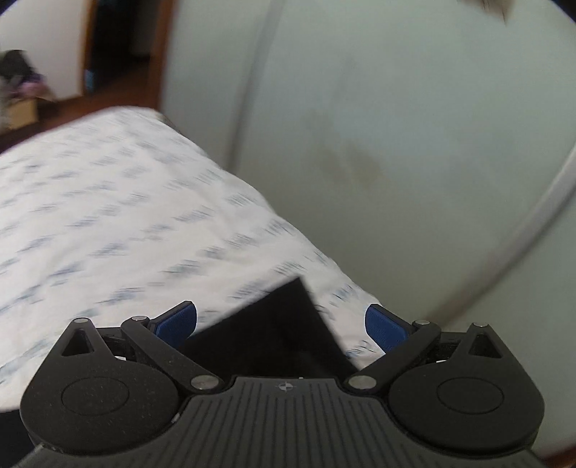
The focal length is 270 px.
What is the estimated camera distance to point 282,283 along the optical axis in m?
0.291

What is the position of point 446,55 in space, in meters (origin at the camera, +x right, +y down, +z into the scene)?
(0.271, -0.310, 0.302)

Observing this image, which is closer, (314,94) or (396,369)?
(396,369)

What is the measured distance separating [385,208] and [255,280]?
33.5 cm

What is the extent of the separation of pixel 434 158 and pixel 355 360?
1.178ft

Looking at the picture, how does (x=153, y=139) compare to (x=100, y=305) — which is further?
(x=153, y=139)

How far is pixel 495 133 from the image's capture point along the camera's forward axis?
303mm

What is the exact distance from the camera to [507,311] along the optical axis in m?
0.383

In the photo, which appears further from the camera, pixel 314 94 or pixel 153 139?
pixel 314 94

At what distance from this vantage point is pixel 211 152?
2.930 ft

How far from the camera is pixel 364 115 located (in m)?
0.458

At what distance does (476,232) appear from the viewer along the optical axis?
386 mm

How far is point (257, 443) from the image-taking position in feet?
0.143

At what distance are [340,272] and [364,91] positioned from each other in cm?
35.2

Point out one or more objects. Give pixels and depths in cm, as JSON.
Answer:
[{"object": "white sheet", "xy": [108, 223], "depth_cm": 28.0}, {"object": "black pants", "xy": [274, 335], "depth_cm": 25.1}, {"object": "pale green wardrobe door", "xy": [396, 144], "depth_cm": 43.9}]

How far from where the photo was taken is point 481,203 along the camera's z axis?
363mm

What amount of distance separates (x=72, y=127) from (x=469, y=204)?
30.73 inches

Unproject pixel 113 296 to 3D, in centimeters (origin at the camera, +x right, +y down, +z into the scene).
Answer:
(-17.0, 5.4, 22.6)
